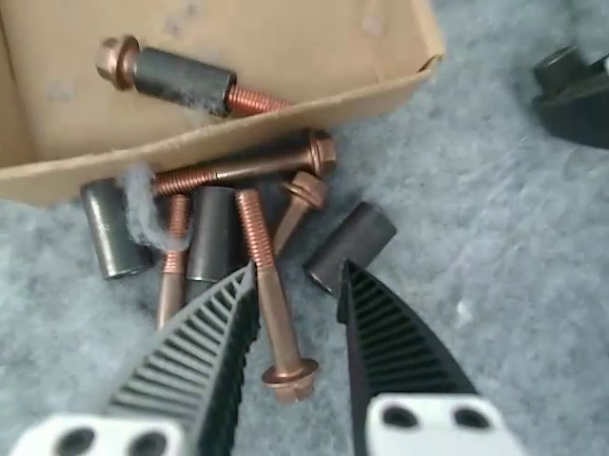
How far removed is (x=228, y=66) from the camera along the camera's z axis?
0.621 feet

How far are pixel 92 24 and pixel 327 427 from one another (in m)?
0.20

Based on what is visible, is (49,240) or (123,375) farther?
(49,240)

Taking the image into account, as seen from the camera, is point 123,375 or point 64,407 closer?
point 123,375

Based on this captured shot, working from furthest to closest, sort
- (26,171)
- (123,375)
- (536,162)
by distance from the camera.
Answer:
(536,162)
(26,171)
(123,375)

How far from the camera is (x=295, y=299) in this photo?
6.52 inches

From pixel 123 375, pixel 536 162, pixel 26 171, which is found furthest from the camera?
pixel 536 162

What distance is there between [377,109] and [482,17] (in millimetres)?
64

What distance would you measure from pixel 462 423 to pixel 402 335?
2.5 centimetres

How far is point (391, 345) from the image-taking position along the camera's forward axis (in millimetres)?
96

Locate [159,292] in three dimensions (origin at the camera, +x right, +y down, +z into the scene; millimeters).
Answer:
(-56, 23, 164)

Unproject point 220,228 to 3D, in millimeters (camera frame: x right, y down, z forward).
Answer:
(-32, -1, 160)

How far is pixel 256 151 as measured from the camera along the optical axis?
0.17 metres

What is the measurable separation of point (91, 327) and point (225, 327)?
94mm

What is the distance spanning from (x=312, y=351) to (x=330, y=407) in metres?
0.02

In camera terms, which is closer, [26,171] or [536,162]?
[26,171]

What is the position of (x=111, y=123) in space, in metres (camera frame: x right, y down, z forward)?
(-0.082, -0.046, 0.183)

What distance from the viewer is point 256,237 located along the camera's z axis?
0.520 ft

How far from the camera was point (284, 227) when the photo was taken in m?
0.17

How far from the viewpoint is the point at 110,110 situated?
0.18m

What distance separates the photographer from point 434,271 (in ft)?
0.54

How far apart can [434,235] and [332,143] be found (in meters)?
0.05

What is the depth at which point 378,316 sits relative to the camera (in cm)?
10.6
